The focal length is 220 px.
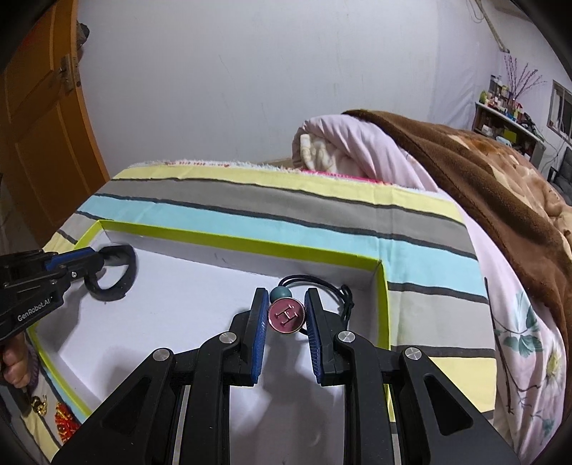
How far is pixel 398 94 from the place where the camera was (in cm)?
104.0

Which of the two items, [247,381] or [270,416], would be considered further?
[270,416]

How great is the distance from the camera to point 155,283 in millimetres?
158

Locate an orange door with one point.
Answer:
(43, 125)

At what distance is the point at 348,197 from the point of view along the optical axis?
9.08 inches

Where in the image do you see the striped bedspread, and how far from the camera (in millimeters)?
[250,200], 232 millimeters

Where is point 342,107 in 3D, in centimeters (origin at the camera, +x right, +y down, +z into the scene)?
(33.3, -76.5, 107.0)

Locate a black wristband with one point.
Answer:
(122, 272)

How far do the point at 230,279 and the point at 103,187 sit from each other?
359 millimetres

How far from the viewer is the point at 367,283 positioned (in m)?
0.139

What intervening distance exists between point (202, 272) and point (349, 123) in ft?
1.470

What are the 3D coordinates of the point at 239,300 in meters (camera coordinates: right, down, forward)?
(-0.032, 0.042, 0.149)

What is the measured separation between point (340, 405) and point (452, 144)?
1.846ft

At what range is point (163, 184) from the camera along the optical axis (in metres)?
0.276

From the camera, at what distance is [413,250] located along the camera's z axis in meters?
0.170

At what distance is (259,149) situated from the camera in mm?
1168

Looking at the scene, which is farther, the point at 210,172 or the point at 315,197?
the point at 210,172

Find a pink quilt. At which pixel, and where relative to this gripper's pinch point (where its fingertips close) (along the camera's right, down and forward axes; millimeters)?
[358, 143], offset (147, -231, 267)

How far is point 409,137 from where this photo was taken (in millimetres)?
377

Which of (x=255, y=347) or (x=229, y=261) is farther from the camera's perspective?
(x=229, y=261)

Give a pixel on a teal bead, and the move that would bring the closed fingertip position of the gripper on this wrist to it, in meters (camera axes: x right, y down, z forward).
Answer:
(281, 293), offset (-0.003, -0.006, -0.006)

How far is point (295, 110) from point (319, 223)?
3.565ft
